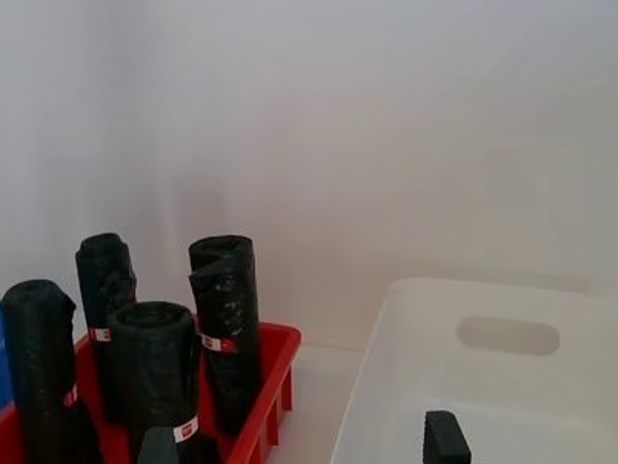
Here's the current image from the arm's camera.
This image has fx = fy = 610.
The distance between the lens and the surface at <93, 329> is 460 millimeters.
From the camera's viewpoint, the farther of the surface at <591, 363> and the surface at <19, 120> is the surface at <19, 120>.
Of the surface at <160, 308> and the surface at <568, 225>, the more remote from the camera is the surface at <568, 225>.
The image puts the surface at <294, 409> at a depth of 517 millimeters.
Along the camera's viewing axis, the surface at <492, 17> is 478 millimeters out.
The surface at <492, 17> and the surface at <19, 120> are 466 millimeters apart.
